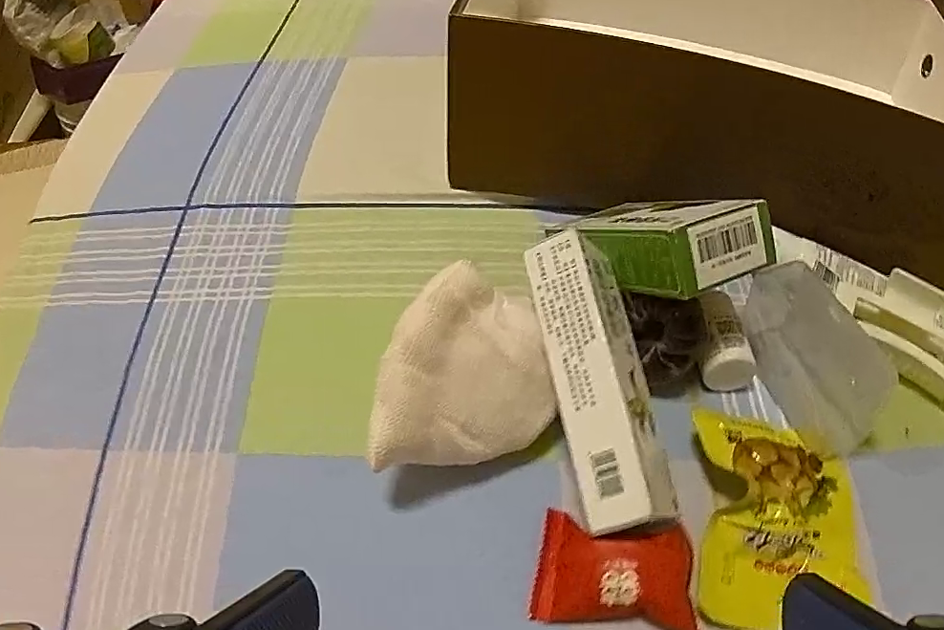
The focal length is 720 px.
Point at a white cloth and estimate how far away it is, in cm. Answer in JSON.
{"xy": [466, 389], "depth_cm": 28.3}
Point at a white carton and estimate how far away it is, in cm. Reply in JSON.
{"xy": [620, 467], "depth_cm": 27.2}
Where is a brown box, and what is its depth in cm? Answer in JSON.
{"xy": [626, 53], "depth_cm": 32.1}
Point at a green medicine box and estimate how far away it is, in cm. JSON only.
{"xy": [678, 250], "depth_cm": 28.5}
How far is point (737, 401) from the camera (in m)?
0.353
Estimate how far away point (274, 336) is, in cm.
34.7
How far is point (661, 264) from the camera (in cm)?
30.1
